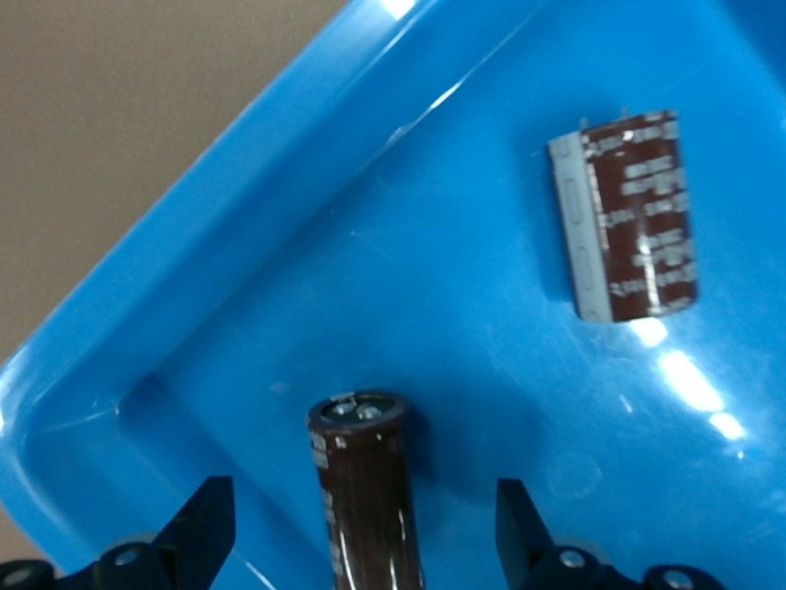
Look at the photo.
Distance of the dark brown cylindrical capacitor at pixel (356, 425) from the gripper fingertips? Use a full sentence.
The gap between the jaw tips and the dark brown cylindrical capacitor at pixel (356, 425) is about 1.9 inches.
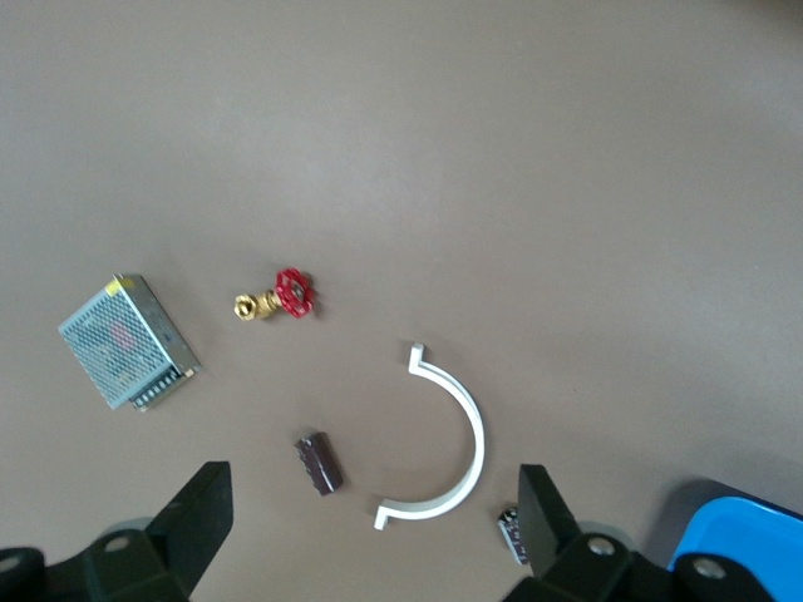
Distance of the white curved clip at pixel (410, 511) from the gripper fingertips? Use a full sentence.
The gap between the jaw tips and the white curved clip at pixel (410, 511) is about 14.6 inches.
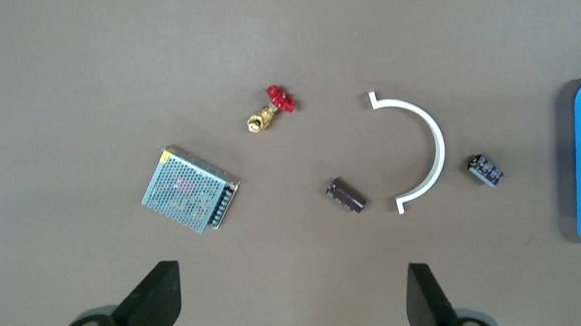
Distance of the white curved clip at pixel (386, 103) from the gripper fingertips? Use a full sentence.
The gap between the jaw tips and the white curved clip at pixel (386, 103) is about 17.7 inches.
